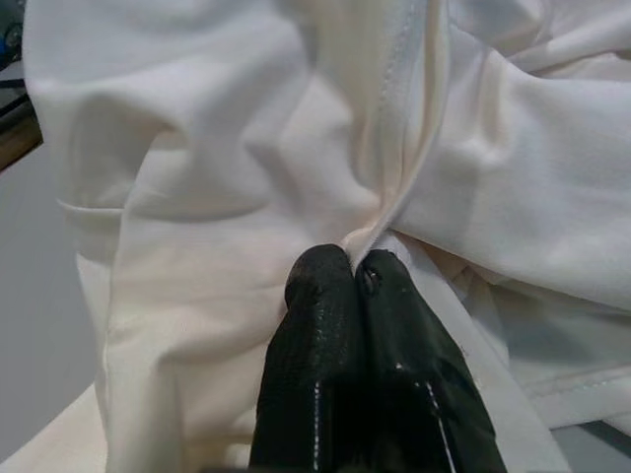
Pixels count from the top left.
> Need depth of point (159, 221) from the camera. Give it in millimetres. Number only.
109
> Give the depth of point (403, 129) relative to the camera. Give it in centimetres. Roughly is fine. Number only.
9
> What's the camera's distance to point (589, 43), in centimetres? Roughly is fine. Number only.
12
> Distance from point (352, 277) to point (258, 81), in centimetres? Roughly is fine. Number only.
6
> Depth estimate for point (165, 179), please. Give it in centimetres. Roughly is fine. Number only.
11
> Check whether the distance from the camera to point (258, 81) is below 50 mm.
no
